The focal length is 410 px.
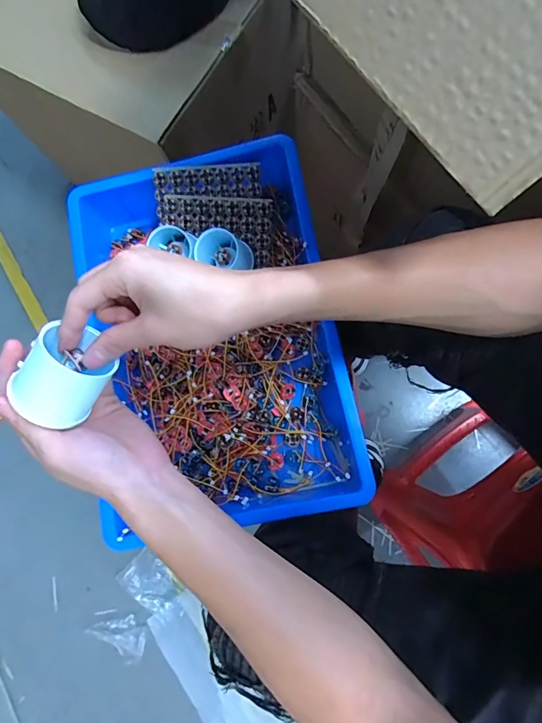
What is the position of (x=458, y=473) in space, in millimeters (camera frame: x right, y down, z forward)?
(424, 254, 928)

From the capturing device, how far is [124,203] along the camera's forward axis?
0.540 m

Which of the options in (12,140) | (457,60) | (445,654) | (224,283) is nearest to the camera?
(457,60)

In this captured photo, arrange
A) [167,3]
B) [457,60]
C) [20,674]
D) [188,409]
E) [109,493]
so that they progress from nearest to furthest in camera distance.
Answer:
[457,60] → [109,493] → [188,409] → [167,3] → [20,674]

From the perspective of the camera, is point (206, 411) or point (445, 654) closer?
point (445, 654)

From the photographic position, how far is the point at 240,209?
496 mm

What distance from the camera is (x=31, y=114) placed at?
29.50 inches

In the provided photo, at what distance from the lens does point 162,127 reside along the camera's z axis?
1.999 feet

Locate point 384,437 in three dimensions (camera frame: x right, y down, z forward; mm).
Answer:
(257, 170, 926)

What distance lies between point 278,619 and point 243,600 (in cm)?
2.7

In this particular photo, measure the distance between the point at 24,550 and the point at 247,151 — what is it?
3.395 ft

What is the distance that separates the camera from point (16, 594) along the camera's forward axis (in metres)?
0.967

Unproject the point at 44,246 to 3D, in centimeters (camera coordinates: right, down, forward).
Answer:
(-60.2, -30.5, 108.9)

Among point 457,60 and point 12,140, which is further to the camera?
point 12,140

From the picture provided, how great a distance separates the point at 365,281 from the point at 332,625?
0.765 ft

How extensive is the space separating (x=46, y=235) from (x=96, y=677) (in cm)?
106.1

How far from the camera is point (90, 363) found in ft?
0.911

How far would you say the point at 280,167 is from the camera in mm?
498

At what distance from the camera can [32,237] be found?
3.626ft

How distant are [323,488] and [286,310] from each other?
0.980 feet

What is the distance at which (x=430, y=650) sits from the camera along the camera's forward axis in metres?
0.337

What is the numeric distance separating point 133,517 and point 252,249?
0.334 metres

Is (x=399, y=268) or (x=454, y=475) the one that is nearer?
(x=399, y=268)
